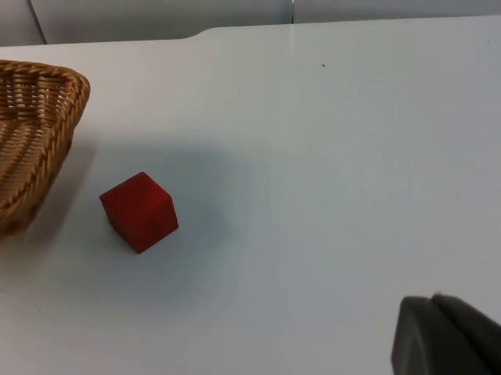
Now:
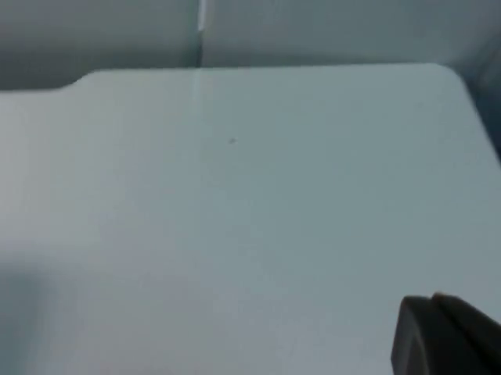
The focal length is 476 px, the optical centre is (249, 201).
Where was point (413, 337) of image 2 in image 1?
on the gripper
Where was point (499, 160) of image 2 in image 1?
out of view
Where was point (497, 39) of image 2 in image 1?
out of view
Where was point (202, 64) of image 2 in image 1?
[295, 22]
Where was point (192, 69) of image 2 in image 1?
[287, 25]
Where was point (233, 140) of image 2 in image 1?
[322, 69]
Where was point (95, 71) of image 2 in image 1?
[210, 28]
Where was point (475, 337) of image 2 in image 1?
on the gripper
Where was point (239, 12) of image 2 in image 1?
out of view
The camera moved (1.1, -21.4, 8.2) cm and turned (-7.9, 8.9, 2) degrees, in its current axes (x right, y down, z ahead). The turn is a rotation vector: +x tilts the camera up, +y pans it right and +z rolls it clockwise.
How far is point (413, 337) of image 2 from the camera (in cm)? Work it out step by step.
Same point in image 1: it moves with the camera, so can't triangulate
Depth ≈ 10.5 cm
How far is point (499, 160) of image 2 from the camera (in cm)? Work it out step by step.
Same point in image 1: out of view, so can't triangulate
Depth ≈ 62.2 cm
